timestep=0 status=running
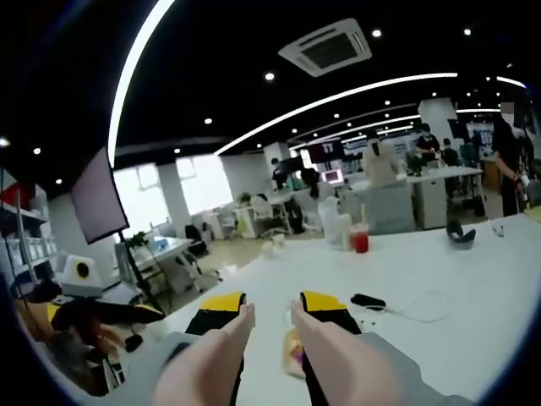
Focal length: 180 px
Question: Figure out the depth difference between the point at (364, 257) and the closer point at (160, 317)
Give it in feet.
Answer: 1.7 feet

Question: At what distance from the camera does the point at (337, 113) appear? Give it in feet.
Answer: 15.4 feet

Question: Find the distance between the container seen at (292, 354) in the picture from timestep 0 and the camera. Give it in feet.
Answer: 1.1 feet

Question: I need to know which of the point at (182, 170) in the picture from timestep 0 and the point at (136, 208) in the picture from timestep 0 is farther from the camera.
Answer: the point at (182, 170) in the picture from timestep 0

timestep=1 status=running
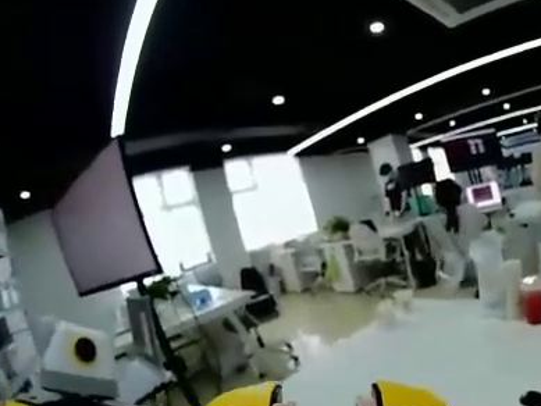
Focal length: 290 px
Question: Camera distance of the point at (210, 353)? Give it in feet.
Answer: 8.5 feet

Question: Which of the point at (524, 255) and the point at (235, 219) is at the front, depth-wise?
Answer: the point at (524, 255)

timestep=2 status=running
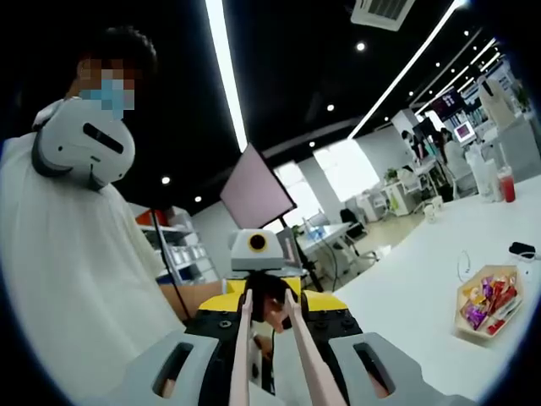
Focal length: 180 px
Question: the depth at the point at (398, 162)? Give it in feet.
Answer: 16.1 feet

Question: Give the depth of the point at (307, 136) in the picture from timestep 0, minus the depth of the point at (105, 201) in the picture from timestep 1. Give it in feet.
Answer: 16.1 feet

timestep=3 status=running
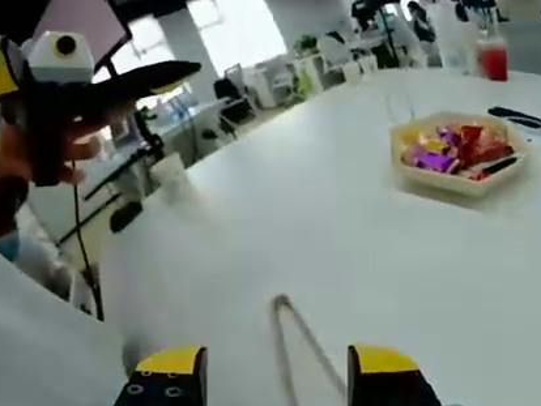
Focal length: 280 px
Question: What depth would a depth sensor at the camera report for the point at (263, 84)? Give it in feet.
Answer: 14.8 feet

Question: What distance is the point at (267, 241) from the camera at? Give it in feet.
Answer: 1.1 feet

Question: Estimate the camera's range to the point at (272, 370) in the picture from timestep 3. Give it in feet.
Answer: 0.6 feet

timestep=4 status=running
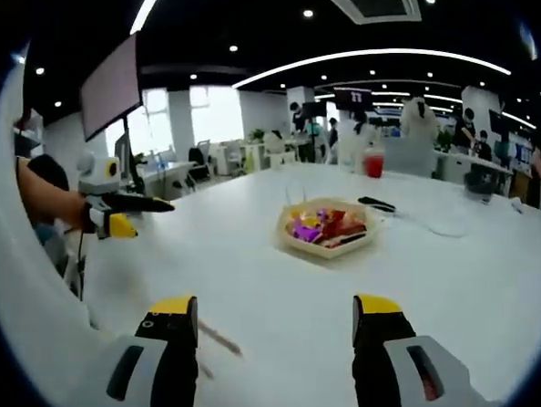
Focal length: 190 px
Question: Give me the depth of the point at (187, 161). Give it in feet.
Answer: 15.5 feet

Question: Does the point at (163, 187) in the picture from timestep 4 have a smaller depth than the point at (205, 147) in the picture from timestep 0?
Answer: yes

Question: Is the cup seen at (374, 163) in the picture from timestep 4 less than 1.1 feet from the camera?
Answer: no

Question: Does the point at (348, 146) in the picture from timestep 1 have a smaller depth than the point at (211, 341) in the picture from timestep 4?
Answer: no

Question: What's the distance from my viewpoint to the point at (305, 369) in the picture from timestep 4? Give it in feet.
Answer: 0.5 feet

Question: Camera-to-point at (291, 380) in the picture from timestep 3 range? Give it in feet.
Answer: 0.6 feet

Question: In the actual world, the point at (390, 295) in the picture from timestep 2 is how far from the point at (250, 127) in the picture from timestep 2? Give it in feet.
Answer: 11.3 feet

